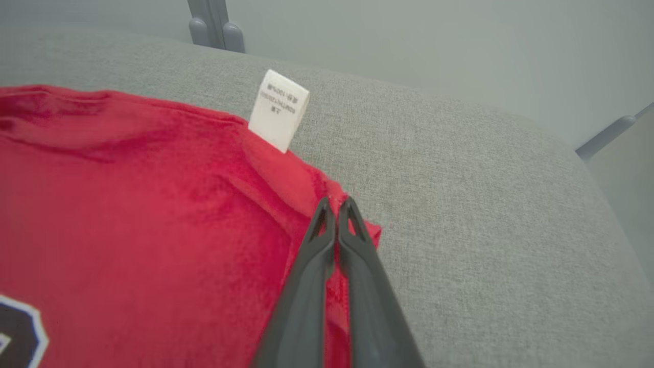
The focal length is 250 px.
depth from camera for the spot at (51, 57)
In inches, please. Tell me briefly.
The spot at (51, 57) is at a depth of 8.0in.
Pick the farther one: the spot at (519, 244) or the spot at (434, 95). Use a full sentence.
In this photo, of the spot at (519, 244) and the spot at (434, 95), the more distant one is the spot at (434, 95).
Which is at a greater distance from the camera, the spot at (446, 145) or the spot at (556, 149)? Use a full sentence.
Of the two, the spot at (446, 145) and the spot at (556, 149), the farther is the spot at (556, 149).
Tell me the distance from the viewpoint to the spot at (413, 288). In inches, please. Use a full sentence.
The spot at (413, 288) has a depth from the camera of 5.7in.
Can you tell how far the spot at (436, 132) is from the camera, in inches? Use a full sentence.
The camera sees the spot at (436, 132) at a depth of 8.9in.
